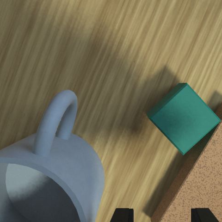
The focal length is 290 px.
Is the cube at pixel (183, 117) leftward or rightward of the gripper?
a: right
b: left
a

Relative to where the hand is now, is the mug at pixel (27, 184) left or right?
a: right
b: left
b

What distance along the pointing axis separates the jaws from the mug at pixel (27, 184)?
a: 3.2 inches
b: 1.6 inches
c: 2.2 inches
a

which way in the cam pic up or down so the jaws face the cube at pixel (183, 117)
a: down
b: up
b

